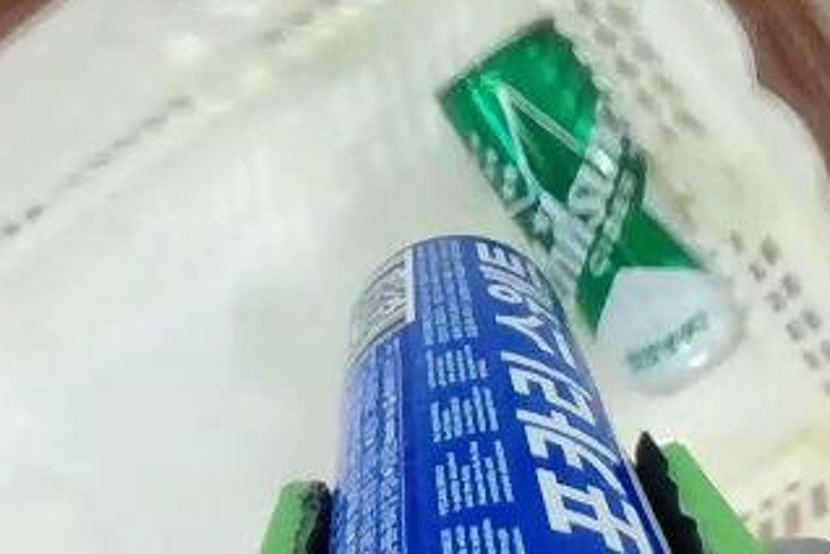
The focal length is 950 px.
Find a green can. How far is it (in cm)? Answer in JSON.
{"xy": [528, 113], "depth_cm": 31.1}
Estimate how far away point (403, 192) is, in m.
0.36
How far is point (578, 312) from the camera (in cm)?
32.5
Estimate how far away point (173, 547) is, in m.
0.38
